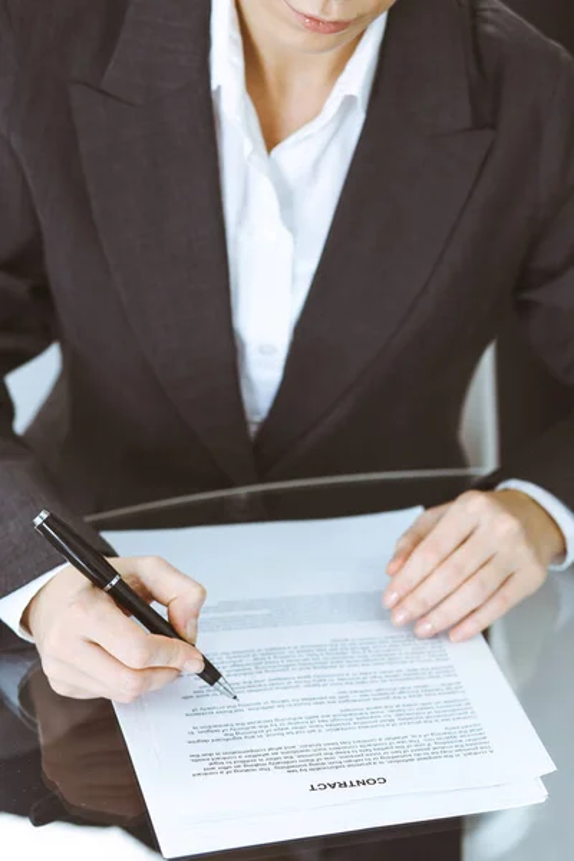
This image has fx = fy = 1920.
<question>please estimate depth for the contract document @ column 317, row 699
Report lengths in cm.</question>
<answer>105.8 cm</answer>
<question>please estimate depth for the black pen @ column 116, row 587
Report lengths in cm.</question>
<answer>104.0 cm</answer>
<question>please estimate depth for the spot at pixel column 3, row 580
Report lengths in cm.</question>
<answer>109.9 cm</answer>
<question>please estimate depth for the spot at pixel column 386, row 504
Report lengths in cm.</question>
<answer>127.5 cm</answer>
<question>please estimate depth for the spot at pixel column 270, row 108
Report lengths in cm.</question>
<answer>124.6 cm</answer>
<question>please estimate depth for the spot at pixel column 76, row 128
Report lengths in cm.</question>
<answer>119.2 cm</answer>
